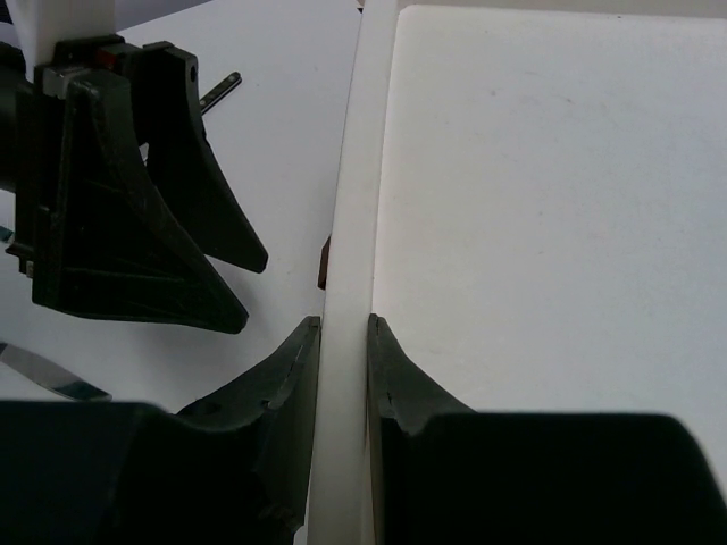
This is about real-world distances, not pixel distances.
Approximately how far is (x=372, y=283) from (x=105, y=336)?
340 millimetres

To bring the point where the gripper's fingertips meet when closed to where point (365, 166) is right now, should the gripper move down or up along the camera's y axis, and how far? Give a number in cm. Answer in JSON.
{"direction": "up", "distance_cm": 6.0}

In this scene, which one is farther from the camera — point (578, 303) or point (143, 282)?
point (143, 282)

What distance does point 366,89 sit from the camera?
0.187 m

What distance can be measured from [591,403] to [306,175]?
1.226 feet

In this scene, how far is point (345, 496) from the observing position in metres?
0.125

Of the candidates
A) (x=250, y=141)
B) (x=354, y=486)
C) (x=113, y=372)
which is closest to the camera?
(x=354, y=486)

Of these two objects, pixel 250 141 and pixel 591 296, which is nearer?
pixel 591 296

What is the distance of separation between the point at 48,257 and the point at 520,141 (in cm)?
19.7

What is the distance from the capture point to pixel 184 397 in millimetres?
375

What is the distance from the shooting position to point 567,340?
0.507ft

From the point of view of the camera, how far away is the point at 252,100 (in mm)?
500

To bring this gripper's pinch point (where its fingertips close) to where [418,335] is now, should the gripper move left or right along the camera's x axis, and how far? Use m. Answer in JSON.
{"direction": "right", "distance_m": 0.025}

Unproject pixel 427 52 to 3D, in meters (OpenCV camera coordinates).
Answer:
(0.029, -0.103, 0.200)

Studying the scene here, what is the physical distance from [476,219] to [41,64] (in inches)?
6.44

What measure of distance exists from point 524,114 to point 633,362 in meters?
0.108

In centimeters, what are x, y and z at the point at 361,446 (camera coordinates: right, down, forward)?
(-0.1, 4.9, 13.1)

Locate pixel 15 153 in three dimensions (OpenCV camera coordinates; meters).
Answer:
(-0.129, -0.046, 0.163)

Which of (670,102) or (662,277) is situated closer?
(662,277)

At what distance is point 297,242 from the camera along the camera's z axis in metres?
0.431

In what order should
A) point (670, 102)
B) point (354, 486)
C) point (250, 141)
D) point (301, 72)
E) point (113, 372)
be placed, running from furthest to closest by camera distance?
point (301, 72) → point (250, 141) → point (113, 372) → point (670, 102) → point (354, 486)

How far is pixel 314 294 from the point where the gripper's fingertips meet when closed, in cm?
26.4

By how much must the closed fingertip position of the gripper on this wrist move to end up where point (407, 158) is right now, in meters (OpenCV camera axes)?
(0.024, -0.065, 0.029)

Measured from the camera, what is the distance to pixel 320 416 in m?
0.131

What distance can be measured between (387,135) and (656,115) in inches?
4.57

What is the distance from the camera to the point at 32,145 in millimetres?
157

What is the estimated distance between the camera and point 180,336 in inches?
15.56
